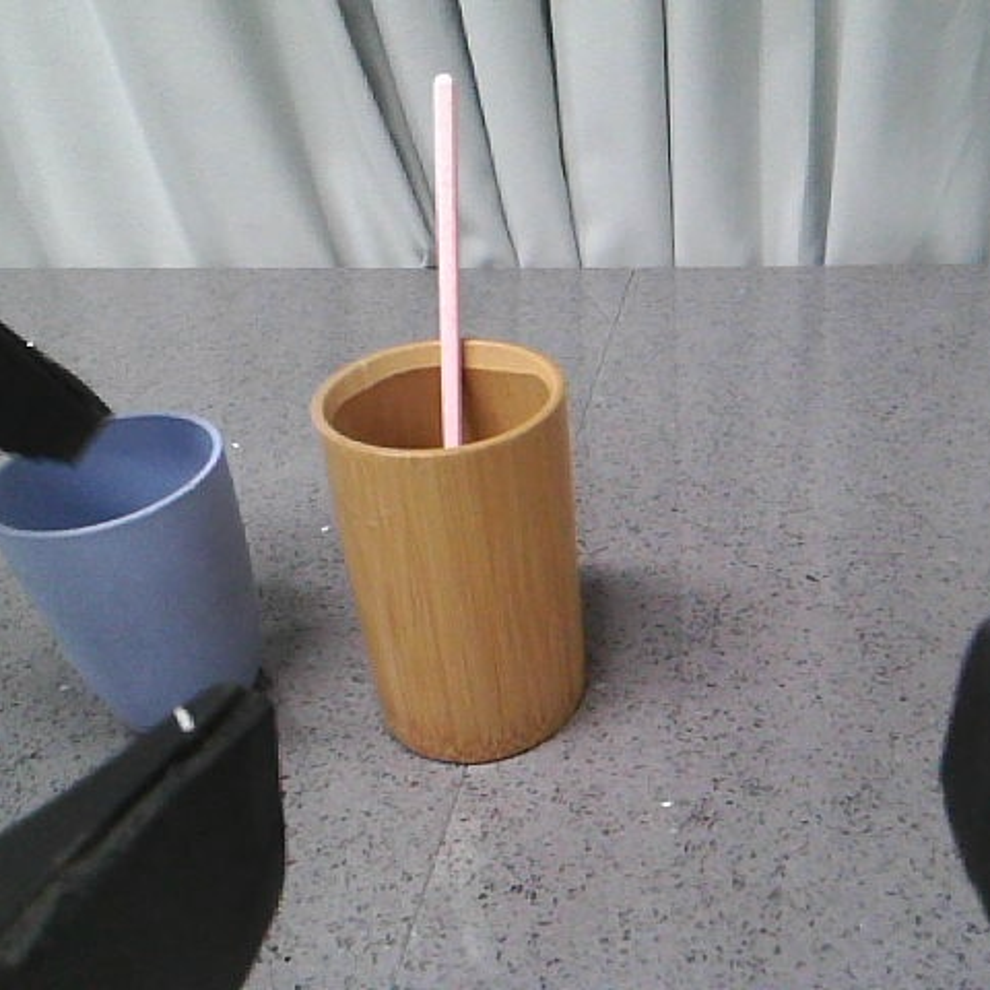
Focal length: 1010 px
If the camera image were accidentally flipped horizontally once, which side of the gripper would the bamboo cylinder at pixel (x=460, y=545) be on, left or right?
right
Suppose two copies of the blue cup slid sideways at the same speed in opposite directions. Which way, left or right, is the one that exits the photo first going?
left
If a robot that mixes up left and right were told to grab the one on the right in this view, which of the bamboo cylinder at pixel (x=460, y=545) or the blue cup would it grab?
the blue cup
